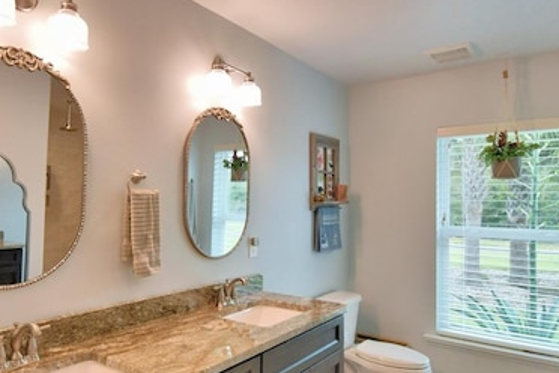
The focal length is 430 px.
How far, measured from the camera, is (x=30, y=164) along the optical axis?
1.44 metres

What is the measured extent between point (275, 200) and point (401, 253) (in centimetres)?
129

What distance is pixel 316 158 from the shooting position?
127 inches

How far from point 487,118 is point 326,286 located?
5.48ft

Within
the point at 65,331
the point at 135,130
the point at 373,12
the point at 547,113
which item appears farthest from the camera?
the point at 547,113

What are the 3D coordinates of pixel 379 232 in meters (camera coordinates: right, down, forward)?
(0.79, 0.38, 3.63)

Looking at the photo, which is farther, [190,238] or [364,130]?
[364,130]

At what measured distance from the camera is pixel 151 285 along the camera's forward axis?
1.89 m

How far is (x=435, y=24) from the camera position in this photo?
2571 mm

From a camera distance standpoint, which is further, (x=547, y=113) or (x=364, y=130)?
(x=364, y=130)

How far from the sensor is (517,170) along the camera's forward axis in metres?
3.04

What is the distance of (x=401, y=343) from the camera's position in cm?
345

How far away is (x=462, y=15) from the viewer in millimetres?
2470

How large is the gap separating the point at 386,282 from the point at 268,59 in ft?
6.54

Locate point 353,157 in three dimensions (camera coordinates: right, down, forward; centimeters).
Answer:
(60, -24, 375)

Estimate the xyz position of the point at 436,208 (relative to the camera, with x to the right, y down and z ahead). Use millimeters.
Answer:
(1155, 168, 3415)

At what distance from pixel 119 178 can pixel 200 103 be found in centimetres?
66

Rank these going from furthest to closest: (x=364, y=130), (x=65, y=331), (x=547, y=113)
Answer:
1. (x=364, y=130)
2. (x=547, y=113)
3. (x=65, y=331)

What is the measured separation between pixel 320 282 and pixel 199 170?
156 cm

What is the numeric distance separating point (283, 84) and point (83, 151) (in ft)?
5.32

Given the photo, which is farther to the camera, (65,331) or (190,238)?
(190,238)

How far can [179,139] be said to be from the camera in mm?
2073

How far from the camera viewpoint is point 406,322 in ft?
11.4
